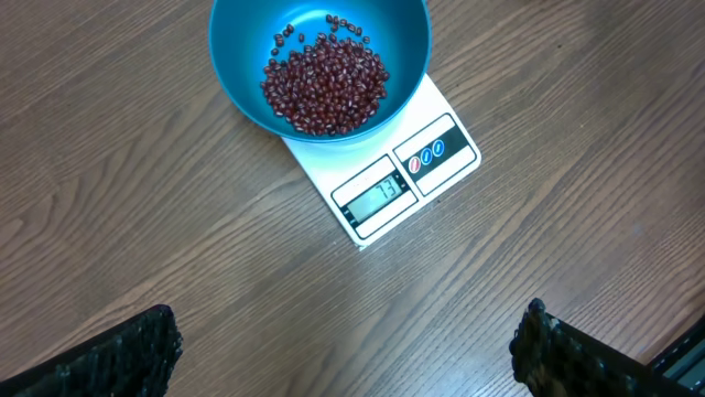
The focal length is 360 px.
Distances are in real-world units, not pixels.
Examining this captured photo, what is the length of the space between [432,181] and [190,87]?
0.27 meters

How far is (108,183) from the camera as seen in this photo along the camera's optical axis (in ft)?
1.16

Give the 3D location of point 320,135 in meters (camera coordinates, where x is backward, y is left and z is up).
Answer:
(-0.319, 0.031, 0.057)

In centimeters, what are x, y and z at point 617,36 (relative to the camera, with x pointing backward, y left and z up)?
(-38.9, -29.0, 17.9)

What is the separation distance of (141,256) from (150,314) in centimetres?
31.1

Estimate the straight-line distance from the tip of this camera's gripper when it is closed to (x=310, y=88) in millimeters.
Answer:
258

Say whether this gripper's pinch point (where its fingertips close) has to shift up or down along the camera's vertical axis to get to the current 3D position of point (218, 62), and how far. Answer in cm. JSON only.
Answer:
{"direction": "up", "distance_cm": 13.7}

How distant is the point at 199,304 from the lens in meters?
0.35

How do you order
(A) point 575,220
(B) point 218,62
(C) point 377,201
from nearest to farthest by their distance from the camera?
(B) point 218,62
(C) point 377,201
(A) point 575,220

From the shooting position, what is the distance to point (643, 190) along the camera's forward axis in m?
0.38

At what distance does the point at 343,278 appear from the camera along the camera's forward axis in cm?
35.5

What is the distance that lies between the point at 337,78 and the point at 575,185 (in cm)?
26.9

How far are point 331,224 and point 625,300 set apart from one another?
312 mm

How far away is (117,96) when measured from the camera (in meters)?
0.36

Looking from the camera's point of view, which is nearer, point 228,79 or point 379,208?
point 228,79

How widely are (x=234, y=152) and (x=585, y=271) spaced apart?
14.94 inches

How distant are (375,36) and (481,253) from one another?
236mm

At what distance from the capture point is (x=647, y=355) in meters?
0.36

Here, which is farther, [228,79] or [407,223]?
[407,223]

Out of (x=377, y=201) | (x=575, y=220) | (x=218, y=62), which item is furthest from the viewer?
(x=575, y=220)

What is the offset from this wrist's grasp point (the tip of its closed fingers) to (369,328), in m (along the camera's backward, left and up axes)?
(-0.256, -0.016, -0.093)

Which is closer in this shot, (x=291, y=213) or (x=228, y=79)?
(x=228, y=79)

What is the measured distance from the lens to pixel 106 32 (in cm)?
36.9

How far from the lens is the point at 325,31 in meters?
0.34

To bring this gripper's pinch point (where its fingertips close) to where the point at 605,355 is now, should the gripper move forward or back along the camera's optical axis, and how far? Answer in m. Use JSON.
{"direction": "back", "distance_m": 0.027}

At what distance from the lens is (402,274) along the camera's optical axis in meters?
0.36

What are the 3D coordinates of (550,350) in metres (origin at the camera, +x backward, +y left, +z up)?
(-0.084, -0.047, -0.036)
